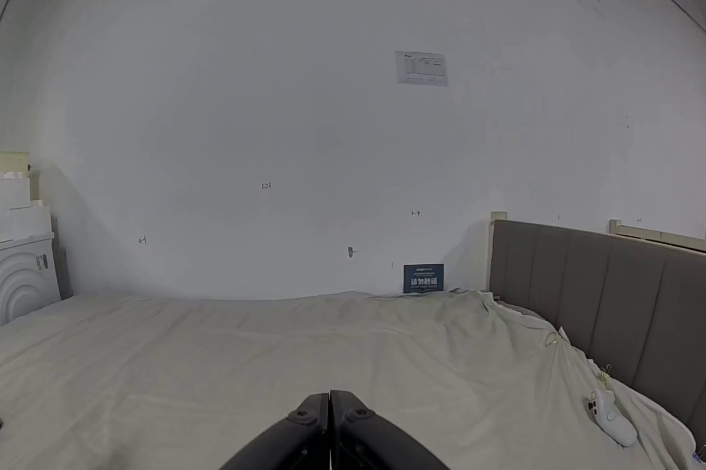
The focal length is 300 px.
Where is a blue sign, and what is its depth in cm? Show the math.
Position in the image: (420, 277)
Opposite edges: (403, 279), (444, 278)
Apparent size = √((444 - 403)² + (279 - 278)²) = 41 px
Actual size ≈ 17.7 cm
Depth = focal length · actual size / apparent size = 300 · 17.7 / 41 = 129.5 cm
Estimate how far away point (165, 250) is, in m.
1.23
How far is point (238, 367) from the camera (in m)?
0.64
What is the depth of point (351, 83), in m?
1.08
